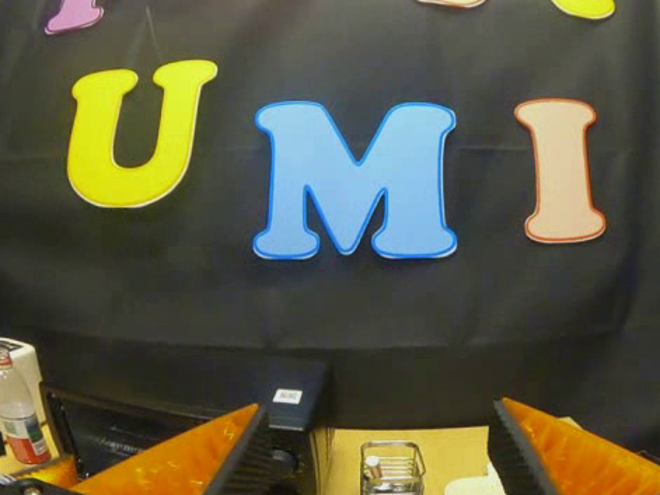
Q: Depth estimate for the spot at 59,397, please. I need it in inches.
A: It's about 16.1 in away.
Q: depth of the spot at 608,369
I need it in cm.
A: Close to 68.9 cm.
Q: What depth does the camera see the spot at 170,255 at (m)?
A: Estimated at 0.739 m.
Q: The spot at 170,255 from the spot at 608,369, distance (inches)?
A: Approximately 32.3 in.
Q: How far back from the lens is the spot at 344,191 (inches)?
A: Its depth is about 28.7 in.
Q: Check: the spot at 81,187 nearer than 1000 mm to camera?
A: yes
